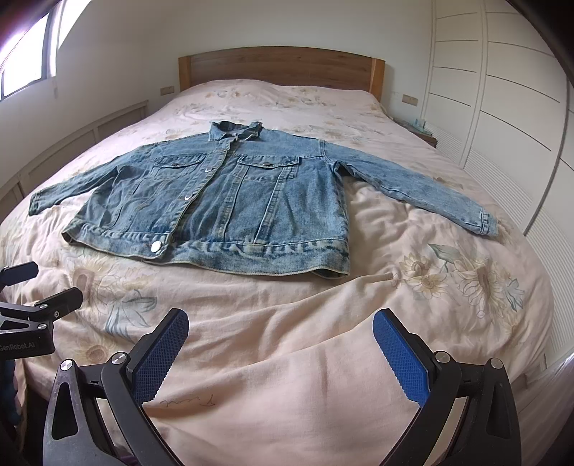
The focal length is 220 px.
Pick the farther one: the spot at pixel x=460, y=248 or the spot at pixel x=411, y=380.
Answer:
the spot at pixel x=460, y=248
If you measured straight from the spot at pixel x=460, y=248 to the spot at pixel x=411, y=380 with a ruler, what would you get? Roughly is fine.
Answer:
316 mm
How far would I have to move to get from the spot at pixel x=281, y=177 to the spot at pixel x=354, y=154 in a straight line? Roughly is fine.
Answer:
241 mm
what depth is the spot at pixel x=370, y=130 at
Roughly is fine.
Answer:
774 mm
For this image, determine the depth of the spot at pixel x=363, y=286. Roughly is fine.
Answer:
214 mm
